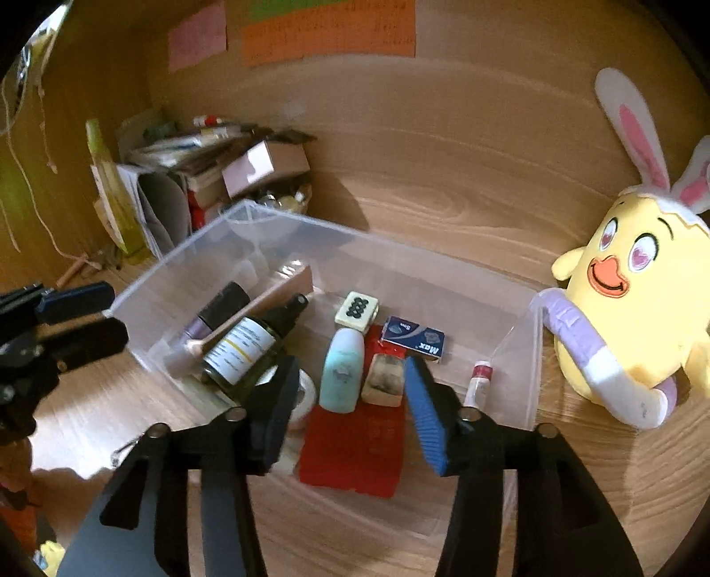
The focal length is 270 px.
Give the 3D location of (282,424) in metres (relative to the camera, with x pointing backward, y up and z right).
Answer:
(-0.084, -0.044, -0.023)

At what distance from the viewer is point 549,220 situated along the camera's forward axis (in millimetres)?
217

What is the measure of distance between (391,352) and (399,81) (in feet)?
0.80

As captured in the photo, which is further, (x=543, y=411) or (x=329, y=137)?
(x=329, y=137)

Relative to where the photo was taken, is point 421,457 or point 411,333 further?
point 411,333

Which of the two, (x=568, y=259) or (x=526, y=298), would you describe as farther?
(x=568, y=259)

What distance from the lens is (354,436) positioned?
140 mm

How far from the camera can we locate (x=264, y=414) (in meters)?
0.08

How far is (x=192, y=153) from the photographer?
21.7cm

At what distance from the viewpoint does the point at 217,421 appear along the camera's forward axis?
70 millimetres

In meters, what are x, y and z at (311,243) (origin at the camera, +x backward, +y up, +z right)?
(-0.223, 0.043, -0.032)

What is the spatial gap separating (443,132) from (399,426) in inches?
9.80

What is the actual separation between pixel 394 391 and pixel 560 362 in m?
0.14

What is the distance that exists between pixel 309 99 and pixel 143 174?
0.642 feet

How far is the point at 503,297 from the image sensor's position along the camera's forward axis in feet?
0.55

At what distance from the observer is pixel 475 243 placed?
10.87 inches

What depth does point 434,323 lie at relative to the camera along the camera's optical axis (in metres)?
0.21

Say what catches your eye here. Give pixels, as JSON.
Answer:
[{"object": "clear bin", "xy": [187, 262]}]
